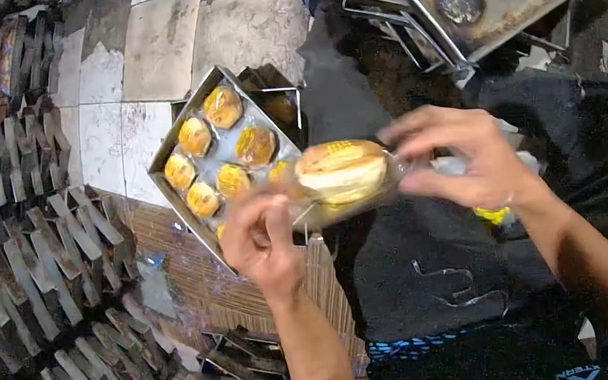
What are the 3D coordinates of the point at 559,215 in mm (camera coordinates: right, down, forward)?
(235, 27, 204)

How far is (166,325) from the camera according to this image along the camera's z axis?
1.45 meters

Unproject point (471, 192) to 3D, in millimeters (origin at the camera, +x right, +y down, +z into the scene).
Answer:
(140, 3, 225)

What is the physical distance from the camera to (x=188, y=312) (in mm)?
1291

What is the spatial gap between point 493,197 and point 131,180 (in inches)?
52.43

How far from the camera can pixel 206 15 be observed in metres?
0.85

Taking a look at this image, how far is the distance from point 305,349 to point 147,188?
1.07 meters

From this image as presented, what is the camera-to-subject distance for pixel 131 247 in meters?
1.28

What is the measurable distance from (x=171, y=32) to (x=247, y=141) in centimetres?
60.4

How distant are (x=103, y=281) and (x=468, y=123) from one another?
1.53m

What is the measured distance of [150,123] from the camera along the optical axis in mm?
1046

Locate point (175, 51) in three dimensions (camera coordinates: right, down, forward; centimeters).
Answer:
(-48.1, -47.5, 92.4)

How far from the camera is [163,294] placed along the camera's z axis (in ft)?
4.34

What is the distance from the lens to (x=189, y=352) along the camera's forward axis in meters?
1.50

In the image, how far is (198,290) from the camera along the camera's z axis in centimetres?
122.1

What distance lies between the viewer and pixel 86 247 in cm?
106.9
